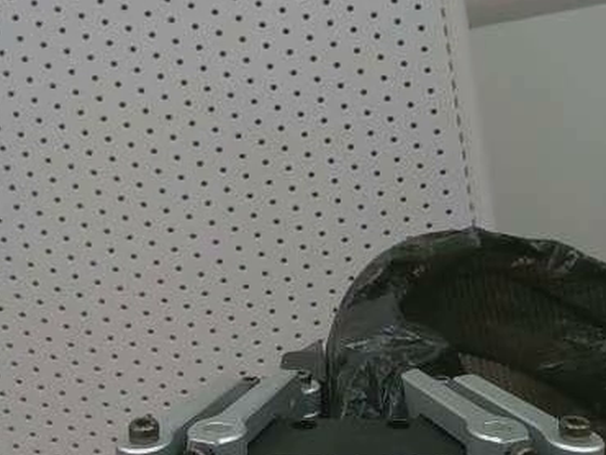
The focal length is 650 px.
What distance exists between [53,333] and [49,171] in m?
0.13

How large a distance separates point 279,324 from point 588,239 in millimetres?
715

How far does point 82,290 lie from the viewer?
0.52 m

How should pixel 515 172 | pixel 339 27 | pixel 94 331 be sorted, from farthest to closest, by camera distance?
pixel 515 172 > pixel 94 331 > pixel 339 27

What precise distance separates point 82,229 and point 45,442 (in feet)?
0.62

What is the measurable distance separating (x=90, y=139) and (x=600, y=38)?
2.708 ft

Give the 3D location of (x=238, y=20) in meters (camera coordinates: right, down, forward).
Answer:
(-0.049, -0.155, 0.480)

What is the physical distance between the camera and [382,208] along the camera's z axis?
1.641ft

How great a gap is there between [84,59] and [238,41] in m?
0.12

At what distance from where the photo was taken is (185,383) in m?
0.54

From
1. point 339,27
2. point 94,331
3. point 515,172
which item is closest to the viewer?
point 339,27

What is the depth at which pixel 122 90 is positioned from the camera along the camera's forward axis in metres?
0.49

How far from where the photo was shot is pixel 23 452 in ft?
1.81

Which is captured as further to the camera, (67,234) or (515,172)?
(515,172)

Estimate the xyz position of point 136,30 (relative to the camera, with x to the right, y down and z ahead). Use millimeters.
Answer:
(-126, -149, 483)

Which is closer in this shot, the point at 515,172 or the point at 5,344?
the point at 5,344

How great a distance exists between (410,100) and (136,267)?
9.89 inches

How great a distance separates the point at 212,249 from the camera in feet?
1.68

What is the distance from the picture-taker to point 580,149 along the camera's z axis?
1.02 m

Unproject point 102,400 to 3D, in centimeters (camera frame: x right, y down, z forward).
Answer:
(-16.8, 14.4, 54.1)

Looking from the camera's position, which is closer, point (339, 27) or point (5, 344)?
point (339, 27)

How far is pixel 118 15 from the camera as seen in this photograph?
481mm

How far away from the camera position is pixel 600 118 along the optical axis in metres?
1.01
